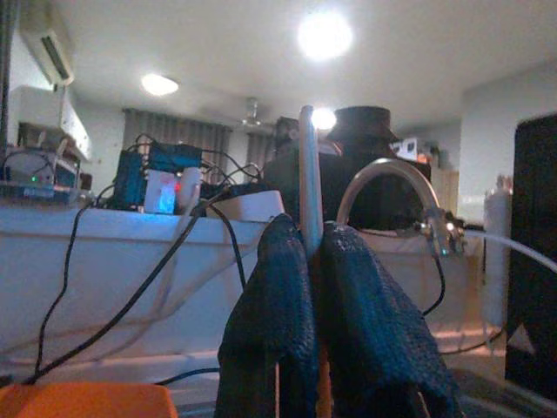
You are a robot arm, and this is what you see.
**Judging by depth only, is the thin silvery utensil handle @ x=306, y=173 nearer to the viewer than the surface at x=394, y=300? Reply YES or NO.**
NO

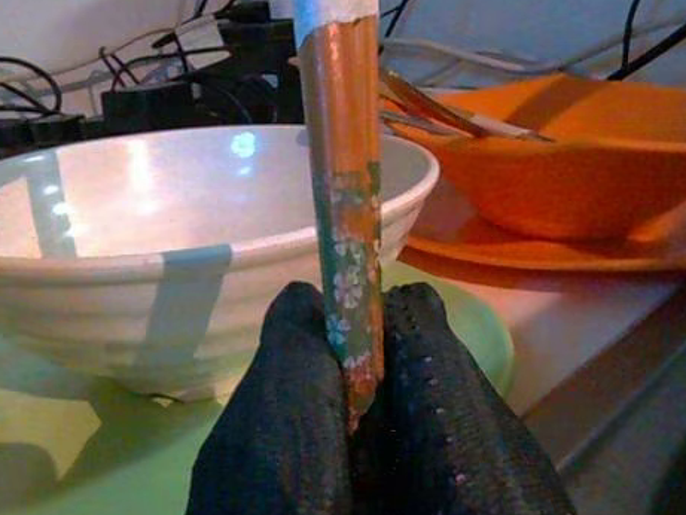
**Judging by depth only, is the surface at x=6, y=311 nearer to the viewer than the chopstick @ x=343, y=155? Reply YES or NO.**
NO

